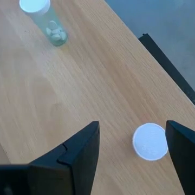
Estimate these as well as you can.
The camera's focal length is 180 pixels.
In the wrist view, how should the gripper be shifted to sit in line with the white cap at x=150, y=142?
Right: 0.012 m, down: 0.018 m.
